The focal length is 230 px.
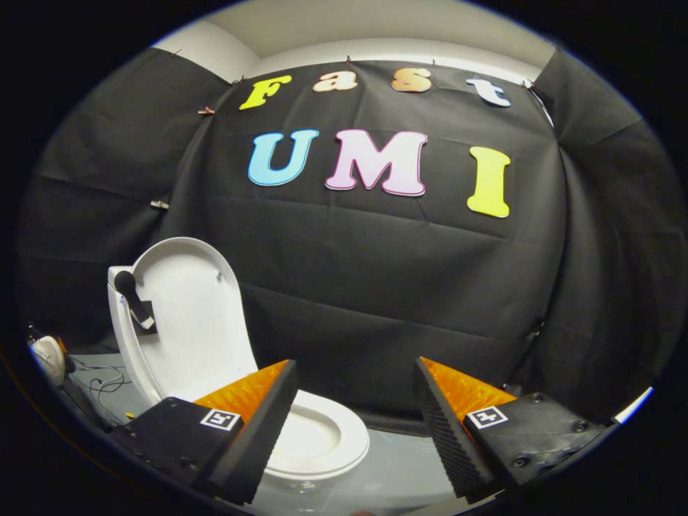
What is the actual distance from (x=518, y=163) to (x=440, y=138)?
35.4cm

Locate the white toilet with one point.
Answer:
(316,441)

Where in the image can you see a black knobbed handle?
(133, 297)

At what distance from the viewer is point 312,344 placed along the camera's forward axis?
2.621 ft

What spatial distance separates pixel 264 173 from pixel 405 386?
1143mm

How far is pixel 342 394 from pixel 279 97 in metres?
1.735

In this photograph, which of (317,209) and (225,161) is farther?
(225,161)

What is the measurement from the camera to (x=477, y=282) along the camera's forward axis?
68.5 cm

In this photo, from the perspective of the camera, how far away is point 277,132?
0.970 metres

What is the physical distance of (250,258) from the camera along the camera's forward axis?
910 mm

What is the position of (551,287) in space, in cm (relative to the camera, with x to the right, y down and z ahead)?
(77.5, 11.8, 61.7)

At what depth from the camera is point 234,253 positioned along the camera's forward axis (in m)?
0.942

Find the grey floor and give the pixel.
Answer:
(395, 466)

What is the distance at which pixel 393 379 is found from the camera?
28.17 inches

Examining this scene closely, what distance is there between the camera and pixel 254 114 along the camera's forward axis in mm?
1049

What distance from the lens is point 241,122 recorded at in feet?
3.490

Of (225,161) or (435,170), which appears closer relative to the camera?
(435,170)

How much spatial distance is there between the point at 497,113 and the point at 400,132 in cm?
54.1

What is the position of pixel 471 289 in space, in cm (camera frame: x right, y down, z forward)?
(41.8, 11.5, 68.7)

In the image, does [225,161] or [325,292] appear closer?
[325,292]
